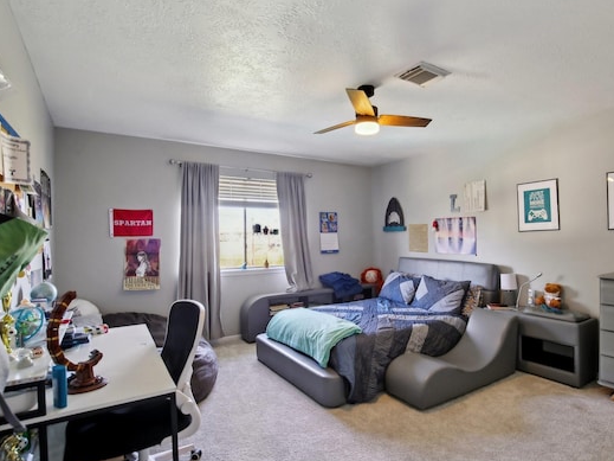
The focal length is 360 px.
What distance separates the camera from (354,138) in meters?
4.09

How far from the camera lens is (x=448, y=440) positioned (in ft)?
7.48

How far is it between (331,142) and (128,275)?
107 inches

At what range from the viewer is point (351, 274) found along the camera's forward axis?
5.59 meters

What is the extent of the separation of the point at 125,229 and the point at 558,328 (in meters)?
4.41

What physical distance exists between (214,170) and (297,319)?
216 cm

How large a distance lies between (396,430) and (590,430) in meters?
1.30

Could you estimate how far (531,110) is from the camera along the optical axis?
10.3 ft

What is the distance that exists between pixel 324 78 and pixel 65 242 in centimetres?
313

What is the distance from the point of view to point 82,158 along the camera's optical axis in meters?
3.98

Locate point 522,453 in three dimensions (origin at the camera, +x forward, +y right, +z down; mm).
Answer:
(2105, 1300, 1340)

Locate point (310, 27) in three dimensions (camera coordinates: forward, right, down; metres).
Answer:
(1.95, 0.02, -1.08)

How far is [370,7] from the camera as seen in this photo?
1759mm

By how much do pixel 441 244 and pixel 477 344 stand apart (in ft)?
5.28

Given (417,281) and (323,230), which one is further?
(323,230)

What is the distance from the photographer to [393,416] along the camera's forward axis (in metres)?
2.61

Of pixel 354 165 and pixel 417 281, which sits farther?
pixel 354 165

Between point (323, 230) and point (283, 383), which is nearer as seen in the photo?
point (283, 383)

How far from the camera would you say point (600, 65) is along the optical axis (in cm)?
225

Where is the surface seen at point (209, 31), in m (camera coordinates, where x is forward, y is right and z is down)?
(2.01, -0.52, -1.07)

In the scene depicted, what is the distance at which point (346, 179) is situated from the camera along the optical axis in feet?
18.3

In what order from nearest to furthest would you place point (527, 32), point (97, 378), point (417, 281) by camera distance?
point (97, 378), point (527, 32), point (417, 281)

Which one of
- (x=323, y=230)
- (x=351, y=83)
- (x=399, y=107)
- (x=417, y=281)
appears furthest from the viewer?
(x=323, y=230)
